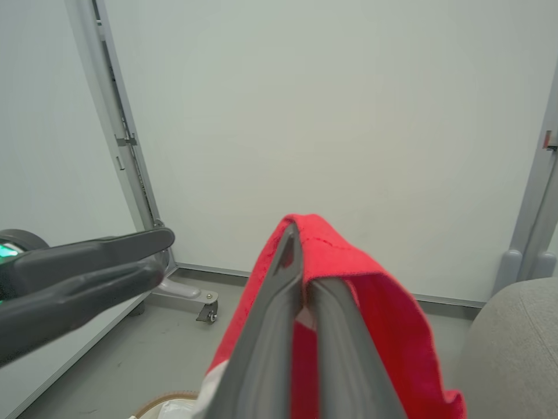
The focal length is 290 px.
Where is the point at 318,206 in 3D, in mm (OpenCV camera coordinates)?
(100, -8, 715)

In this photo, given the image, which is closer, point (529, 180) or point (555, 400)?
point (555, 400)

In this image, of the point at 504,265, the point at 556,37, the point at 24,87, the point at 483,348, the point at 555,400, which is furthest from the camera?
the point at 504,265

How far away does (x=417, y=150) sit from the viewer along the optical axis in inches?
23.13

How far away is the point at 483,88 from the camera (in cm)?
50.6

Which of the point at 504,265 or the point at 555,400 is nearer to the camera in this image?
the point at 555,400

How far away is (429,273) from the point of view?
68.8 centimetres

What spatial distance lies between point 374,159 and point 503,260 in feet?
1.22

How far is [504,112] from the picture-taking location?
510mm

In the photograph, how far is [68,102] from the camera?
0.60 meters

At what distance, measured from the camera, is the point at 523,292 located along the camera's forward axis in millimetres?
370

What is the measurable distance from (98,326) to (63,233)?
253mm

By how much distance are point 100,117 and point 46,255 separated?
25.58 inches

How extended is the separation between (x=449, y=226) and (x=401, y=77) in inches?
13.47

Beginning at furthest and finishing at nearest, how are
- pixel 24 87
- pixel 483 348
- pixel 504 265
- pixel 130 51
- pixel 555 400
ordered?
pixel 130 51, pixel 504 265, pixel 24 87, pixel 483 348, pixel 555 400

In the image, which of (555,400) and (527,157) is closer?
(555,400)

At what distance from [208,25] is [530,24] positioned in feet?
2.01

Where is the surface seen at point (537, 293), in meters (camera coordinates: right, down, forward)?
(0.347, 0.112, 0.355)

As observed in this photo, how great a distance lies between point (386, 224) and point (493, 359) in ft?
1.20

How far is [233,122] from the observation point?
696 mm

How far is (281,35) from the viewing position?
0.58m

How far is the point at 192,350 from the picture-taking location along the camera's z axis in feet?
2.42

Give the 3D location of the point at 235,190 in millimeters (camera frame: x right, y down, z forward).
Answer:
(-117, -51, 777)
